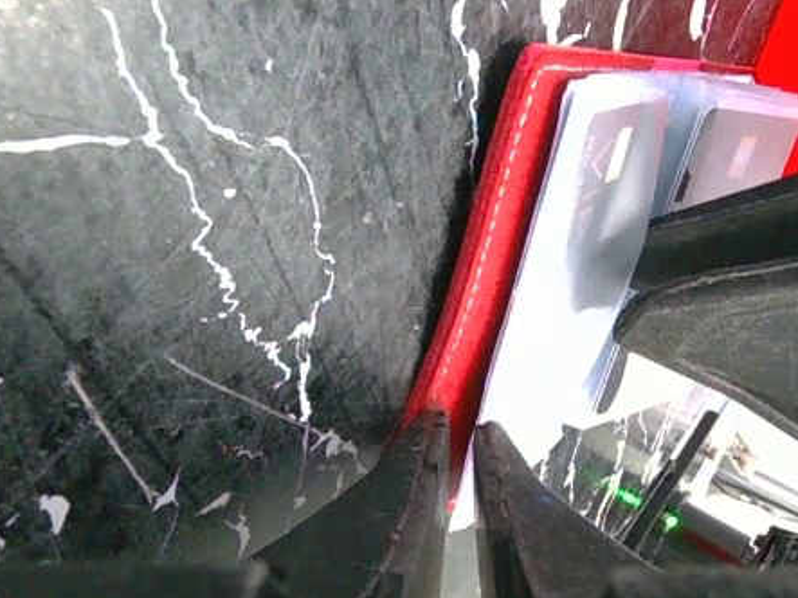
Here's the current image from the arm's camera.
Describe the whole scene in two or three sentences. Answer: A red item with pale stitching lies open on a dark surface with white marble-like veins, and cards are visible in its clear sleeves. Dark gripper fingers reach in from the bottom edge, while another dark gripper-like part touches the sleeves from the right. Small green lights glow on a piece of equipment at the lower right.
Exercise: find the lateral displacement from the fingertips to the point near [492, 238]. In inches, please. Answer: Right by 0.3 inches
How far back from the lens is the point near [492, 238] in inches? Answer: Around 5.2 inches
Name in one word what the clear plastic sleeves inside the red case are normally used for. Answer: Storage
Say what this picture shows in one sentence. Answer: A close-up from a gripper's camera shows a red stitched case with clear plastic sleeves holding cards, lying on a dark marble-patterned surface.
